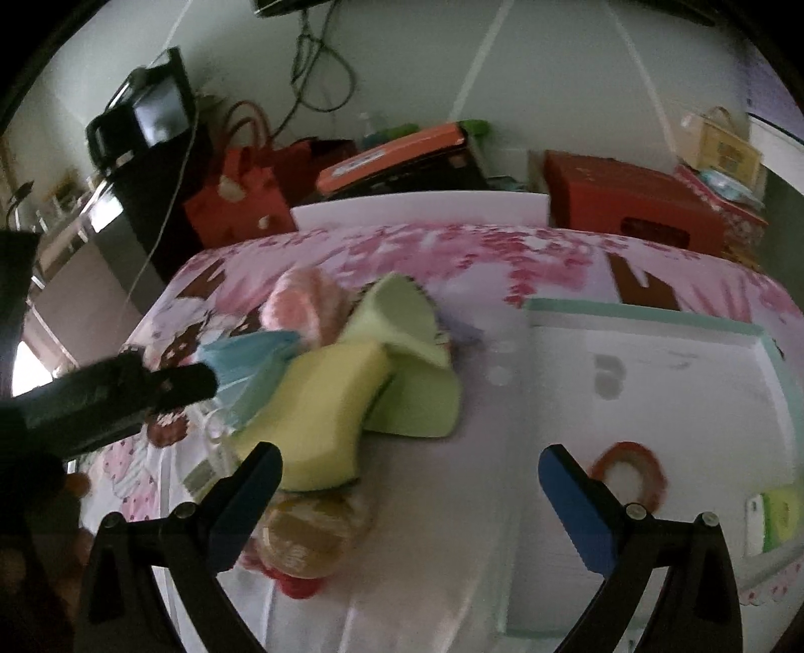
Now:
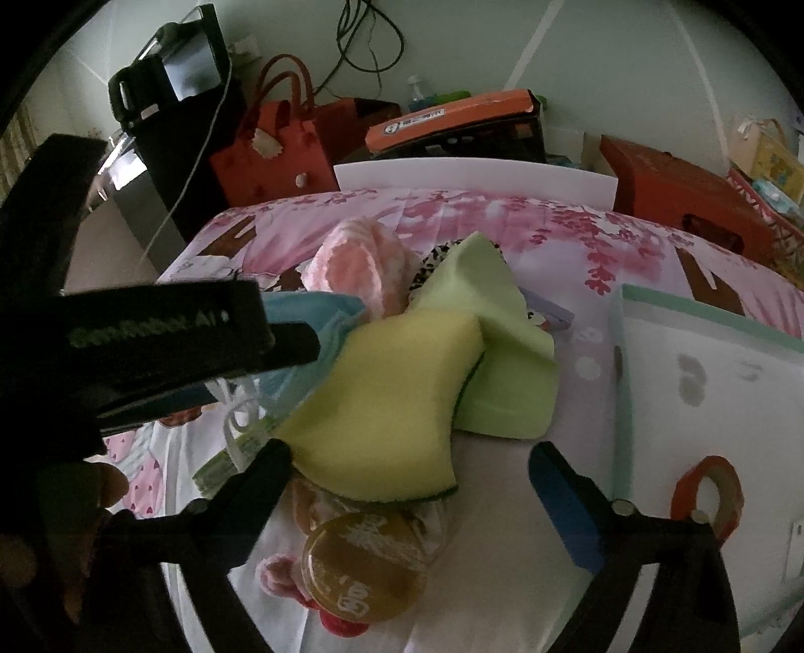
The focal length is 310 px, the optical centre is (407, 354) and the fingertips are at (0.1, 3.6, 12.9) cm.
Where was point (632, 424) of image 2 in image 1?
[538, 420]
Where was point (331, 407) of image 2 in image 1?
[271, 422]
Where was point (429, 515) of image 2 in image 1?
[353, 497]
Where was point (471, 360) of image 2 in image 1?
[379, 379]
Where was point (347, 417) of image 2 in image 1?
[282, 429]
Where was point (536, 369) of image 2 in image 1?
[440, 380]
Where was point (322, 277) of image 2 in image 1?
[271, 317]
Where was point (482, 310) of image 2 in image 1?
[390, 337]
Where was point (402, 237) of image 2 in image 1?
[345, 276]
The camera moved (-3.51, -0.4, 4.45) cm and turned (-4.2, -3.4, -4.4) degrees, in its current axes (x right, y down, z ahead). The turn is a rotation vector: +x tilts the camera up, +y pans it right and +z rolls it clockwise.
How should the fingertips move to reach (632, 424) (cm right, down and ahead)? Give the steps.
Same point in image 1: (538, 420)
Lens distortion: too large to triangulate
Estimated depth ≈ 11.8 cm
Right of the camera ≈ 10.9 cm
Down from the camera ≈ 3.4 cm
From the fingertips = (right, down, depth) - fingertips = (10.9, 3.4, 11.8) - (0.1, 3.6, 12.9) = (10.8, -0.2, -1.1) cm
Between the fingers? no
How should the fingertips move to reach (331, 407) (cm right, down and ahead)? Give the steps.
Same point in image 1: (271, 422)
Lens distortion: too large to triangulate
Estimated depth ≈ 12.1 cm
Right of the camera = (x - centre x) × depth / focal length = (331 - 407) × 12.1 / 310 = -3.0 cm
Down from the camera = (y - centre y) × depth / focal length = (407 - 354) × 12.1 / 310 = 2.1 cm
From the fingertips = (right, down, depth) - fingertips = (-3.0, 2.1, 12.1) - (0.1, 3.6, 12.9) = (-3.1, -1.5, -0.8) cm
Between the fingers? maybe
